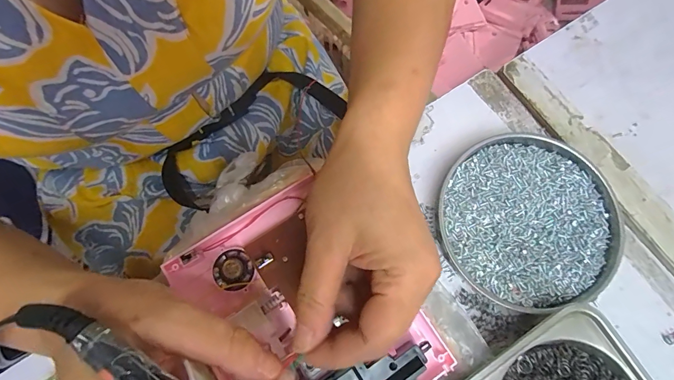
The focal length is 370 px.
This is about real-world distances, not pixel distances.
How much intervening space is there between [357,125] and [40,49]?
0.516 feet

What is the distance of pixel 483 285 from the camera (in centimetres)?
27.4

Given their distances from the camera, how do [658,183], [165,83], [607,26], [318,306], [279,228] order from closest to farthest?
[318,306] → [165,83] → [279,228] → [658,183] → [607,26]

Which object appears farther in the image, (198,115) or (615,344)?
(198,115)

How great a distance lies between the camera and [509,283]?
27.4 cm

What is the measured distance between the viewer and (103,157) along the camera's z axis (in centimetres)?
31.8

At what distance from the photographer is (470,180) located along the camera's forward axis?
29.8 centimetres

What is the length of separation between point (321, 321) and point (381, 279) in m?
0.037

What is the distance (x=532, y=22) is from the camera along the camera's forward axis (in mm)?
1000

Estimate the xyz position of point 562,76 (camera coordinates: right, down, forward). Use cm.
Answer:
(20.1, -10.1, 32.7)

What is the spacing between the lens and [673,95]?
0.324 meters

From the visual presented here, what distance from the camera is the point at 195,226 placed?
274mm

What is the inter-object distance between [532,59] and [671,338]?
0.248m

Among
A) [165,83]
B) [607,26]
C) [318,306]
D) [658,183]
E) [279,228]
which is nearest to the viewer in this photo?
[318,306]

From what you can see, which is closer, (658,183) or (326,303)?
(326,303)

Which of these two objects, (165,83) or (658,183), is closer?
(165,83)

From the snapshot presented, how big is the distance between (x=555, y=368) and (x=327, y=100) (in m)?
0.315

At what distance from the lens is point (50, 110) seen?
20.0 centimetres

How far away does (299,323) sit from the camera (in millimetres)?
186

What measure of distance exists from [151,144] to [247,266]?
0.144m

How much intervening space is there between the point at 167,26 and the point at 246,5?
0.049 m

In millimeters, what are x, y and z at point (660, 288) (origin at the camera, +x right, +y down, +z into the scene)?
(253, 77, 283)

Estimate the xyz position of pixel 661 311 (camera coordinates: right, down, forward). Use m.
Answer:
(0.250, 0.094, 0.280)
